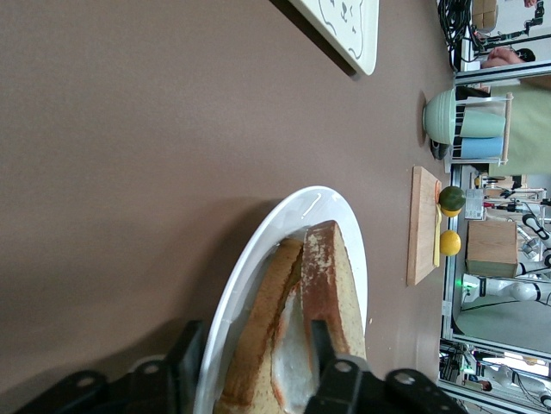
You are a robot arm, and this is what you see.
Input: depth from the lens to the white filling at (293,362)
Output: 18.6 cm
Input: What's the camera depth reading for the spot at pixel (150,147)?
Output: 14.7 cm
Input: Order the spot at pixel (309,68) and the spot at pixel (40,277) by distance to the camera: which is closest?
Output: The spot at pixel (40,277)
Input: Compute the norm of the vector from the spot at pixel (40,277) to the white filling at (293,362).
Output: 13.1 cm
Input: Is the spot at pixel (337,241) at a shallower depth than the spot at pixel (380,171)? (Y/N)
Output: Y
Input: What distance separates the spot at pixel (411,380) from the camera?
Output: 10.3 cm
